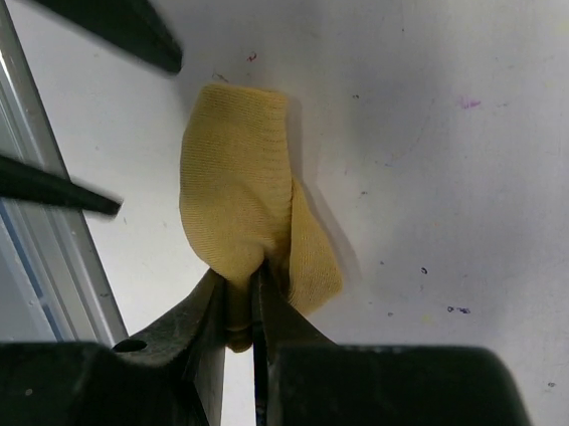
the mustard-tan knitted sock from gripper fingertips = 4 cm
